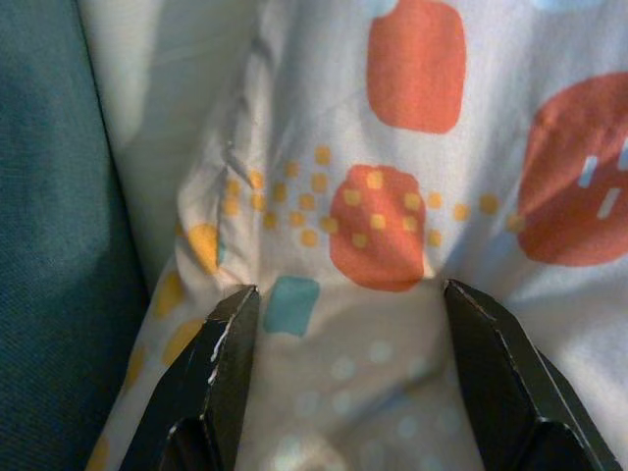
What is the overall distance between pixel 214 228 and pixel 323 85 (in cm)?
4.7

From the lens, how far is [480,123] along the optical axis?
0.093 meters

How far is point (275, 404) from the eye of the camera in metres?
0.098

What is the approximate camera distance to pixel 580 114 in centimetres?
9.0

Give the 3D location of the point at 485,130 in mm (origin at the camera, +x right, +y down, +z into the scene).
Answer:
(40, -24, 94)

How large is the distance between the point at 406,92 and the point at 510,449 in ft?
0.254

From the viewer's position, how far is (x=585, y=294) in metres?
0.089

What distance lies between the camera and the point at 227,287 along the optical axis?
108 mm

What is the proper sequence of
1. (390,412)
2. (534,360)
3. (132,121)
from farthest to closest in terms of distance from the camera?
(132,121) > (390,412) > (534,360)

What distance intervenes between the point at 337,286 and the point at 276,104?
0.051m

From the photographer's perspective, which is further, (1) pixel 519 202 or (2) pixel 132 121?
(2) pixel 132 121

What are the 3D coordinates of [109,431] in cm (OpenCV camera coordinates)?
(-5.5, 5.3, 10.5)

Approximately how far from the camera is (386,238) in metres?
0.104

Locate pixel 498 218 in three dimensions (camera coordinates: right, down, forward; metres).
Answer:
(0.045, -0.004, 0.099)

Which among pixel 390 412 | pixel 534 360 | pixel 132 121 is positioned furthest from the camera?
pixel 132 121

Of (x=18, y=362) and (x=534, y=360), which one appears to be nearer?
(x=534, y=360)

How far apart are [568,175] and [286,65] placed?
0.072 metres

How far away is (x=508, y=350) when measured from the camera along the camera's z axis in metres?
0.077

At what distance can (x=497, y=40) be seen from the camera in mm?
89

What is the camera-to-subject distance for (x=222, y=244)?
0.358ft

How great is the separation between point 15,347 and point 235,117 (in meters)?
0.090

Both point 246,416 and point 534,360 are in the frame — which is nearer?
point 534,360
